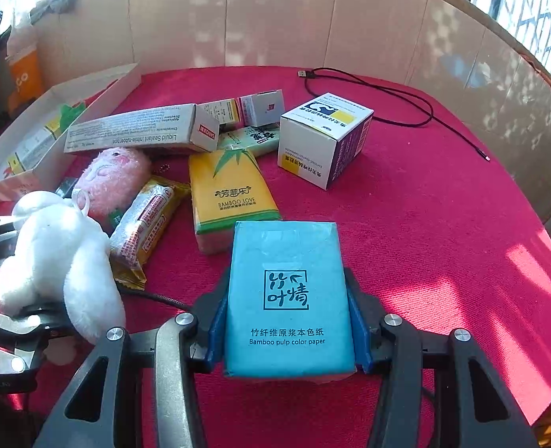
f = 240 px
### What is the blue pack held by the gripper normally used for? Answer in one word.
Wiping

### Work out how far the blue tissue pack @ <286, 313> is from the snack packet @ <144, 229>. Roughly is fine. Reply in plain English.
Roughly 10 centimeters.

### Out of the blue tissue pack @ <286, 313> and the yellow tissue pack @ <231, 194>, which one is the farther away? Reply in plain English.
The yellow tissue pack is further.

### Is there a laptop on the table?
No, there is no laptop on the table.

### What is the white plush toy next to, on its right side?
The white plush toy is next to a shiny snack wrapper.

